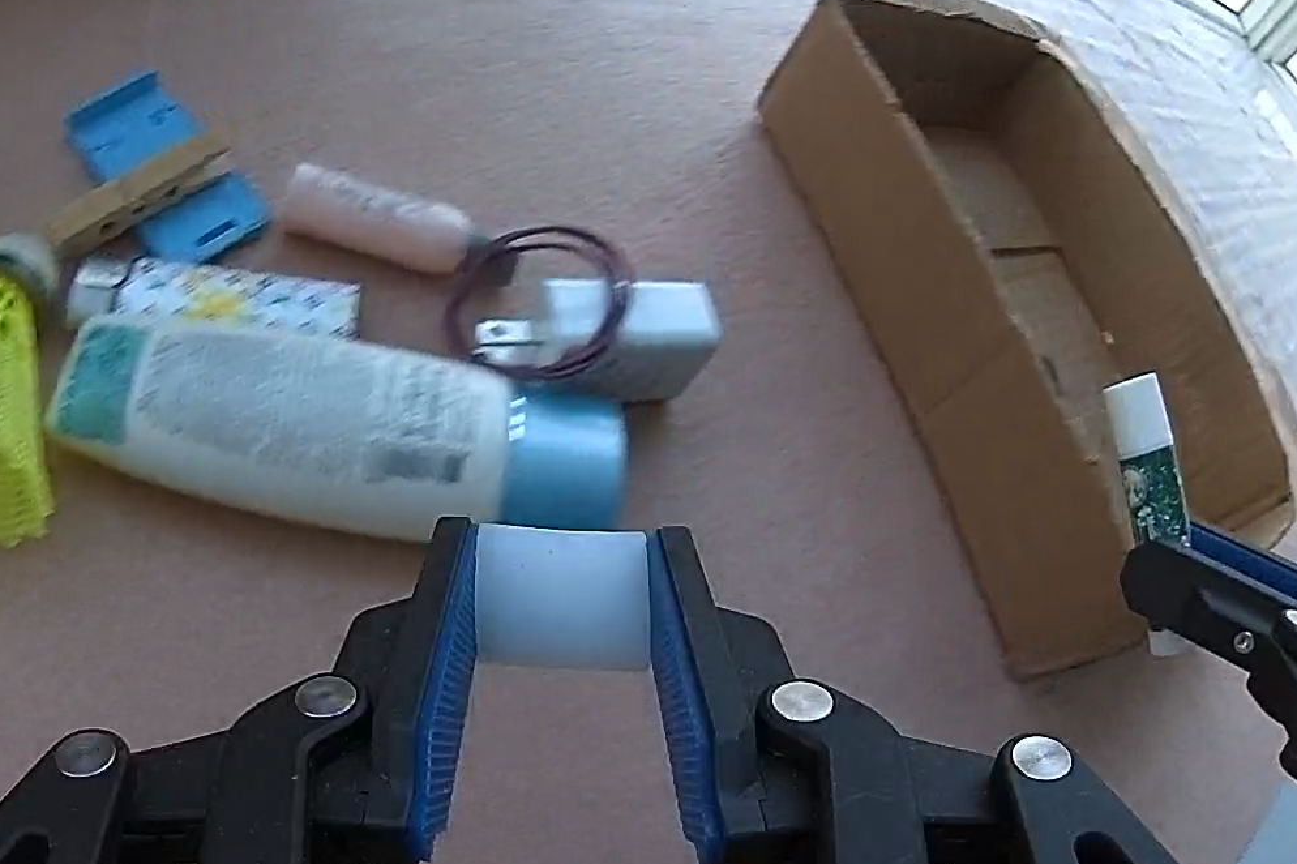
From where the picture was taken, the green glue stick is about 15.1 centimeters away.
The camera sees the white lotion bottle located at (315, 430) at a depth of 17.6 centimeters.
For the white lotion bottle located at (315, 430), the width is 4.5 centimeters.
